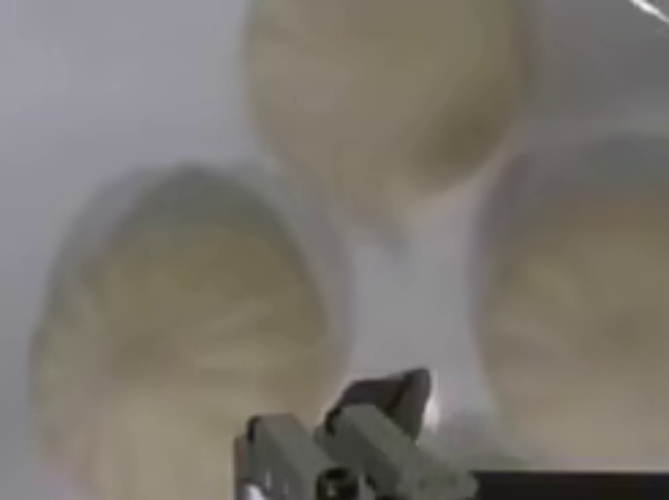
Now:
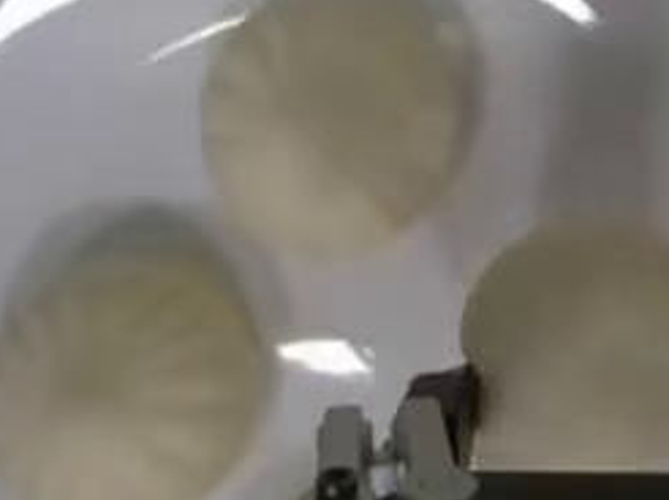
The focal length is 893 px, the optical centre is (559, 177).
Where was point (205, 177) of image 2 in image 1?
[251, 125]
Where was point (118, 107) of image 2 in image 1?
[153, 54]
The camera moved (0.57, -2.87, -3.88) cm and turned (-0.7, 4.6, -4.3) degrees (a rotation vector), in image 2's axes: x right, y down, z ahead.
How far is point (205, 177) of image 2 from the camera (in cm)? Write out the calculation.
Same point in image 1: (251, 125)
Lens distortion: small
Without the rotation = (251, 125) rotated by (0.7, -4.6, 4.3) degrees = (173, 86)
Disparity in y = 86 - 177 = -91 px
Pixels from centre = 86 - 177 = -91 px
Depth = (focal length * move down - pixels from centre * move ahead) / disparity = (893 * (-2.87) - (-91) * (-3.88)) / (-91) = (-2562.91 - 353.08) / (-91) = -2915.99 / (-91) = 32.0 cm
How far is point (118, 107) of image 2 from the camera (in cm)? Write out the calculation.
Same point in image 1: (153, 54)
Lens distortion: small
Without the rotation = (153, 54) rotated by (0.7, -4.6, 4.3) degrees = (74, 3)
Disparity in y = 3 - 107 = -104 px
Pixels from centre = 3 - 177 = -174 px
Depth = (focal length * move down - pixels from centre * move ahead) / disparity = (893 * (-2.87) - (-174) * (-3.88)) / (-104) = (-2562.91 - 675.12) / (-104) = -3238.03 / (-104) = 31.1 cm
